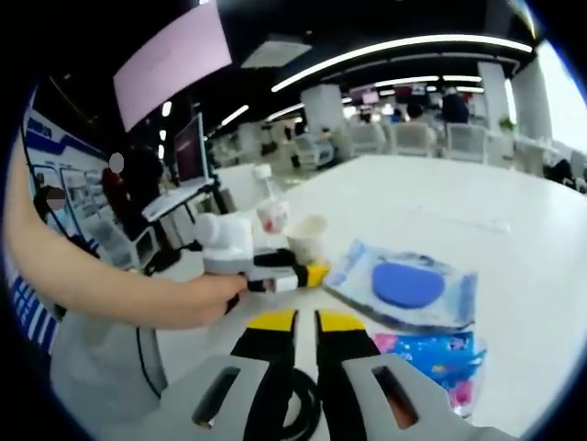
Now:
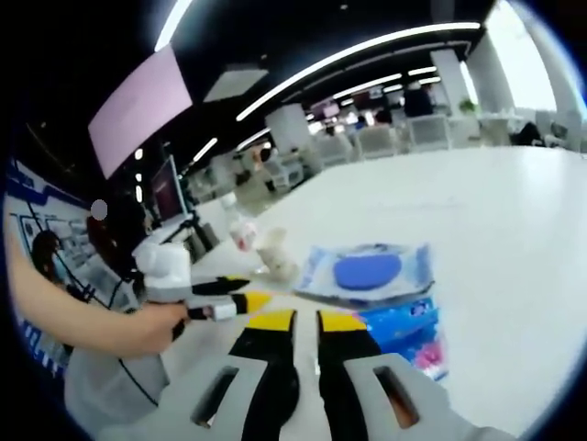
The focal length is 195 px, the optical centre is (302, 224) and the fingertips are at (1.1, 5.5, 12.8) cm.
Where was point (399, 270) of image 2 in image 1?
[441, 294]
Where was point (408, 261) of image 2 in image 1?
[452, 286]
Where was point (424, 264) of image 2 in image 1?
[467, 295]
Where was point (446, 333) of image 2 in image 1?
[484, 377]
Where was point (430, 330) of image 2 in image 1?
[470, 371]
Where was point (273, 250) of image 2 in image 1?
[309, 241]
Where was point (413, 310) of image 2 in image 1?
[452, 343]
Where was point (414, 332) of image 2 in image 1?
[456, 372]
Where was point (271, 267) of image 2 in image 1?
[302, 259]
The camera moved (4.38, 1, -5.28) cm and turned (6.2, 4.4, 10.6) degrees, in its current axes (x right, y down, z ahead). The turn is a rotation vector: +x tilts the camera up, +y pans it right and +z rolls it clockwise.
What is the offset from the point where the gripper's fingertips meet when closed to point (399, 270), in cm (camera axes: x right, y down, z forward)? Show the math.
In image 1: (441, 294)
Lens distortion: too large to triangulate
Estimated depth: about 25.0 cm
Right of the camera: about 13.9 cm
Down from the camera: about 6.7 cm
From the fingertips = (right, down, depth) - fingertips = (13.9, 6.7, 25.0) - (1.1, 5.5, 12.8) = (12.8, 1.2, 12.2) cm
Is that point where the fingertips would close? no
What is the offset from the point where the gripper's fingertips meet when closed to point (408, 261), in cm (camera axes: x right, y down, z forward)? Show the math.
In image 1: (452, 286)
Lens distortion: too large to triangulate
Estimated depth: about 25.6 cm
Right of the camera: about 15.7 cm
Down from the camera: about 5.5 cm
From the fingertips = (right, down, depth) - fingertips = (15.7, 5.5, 25.6) - (1.1, 5.5, 12.8) = (14.6, 0.0, 12.8) cm
Is that point where the fingertips would close? no
